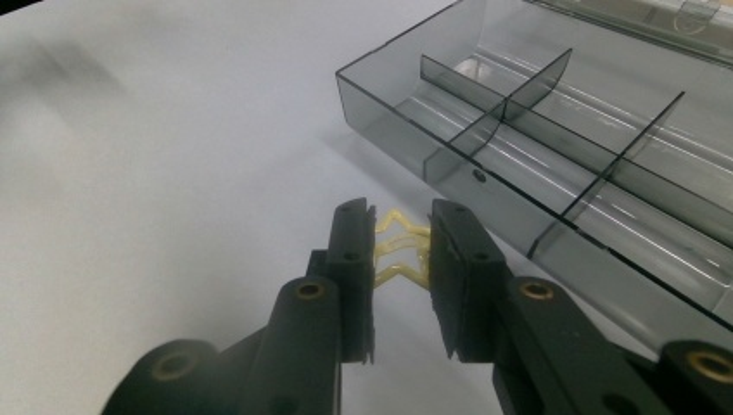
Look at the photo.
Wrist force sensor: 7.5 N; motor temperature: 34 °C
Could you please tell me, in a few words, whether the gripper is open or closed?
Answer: Partly open, around an object.
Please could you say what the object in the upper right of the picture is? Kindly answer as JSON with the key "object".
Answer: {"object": "a see-through grey plastic box with dividers"}
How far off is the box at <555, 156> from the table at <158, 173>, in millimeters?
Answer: 222 mm
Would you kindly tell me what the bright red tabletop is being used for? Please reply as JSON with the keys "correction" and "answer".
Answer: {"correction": "The tabletop is white or pale grey, not bright red.", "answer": "It is the surface beneath the gripper and the other things in view."}
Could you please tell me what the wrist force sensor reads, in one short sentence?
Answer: The wrist force sensor reads 7.5 N.
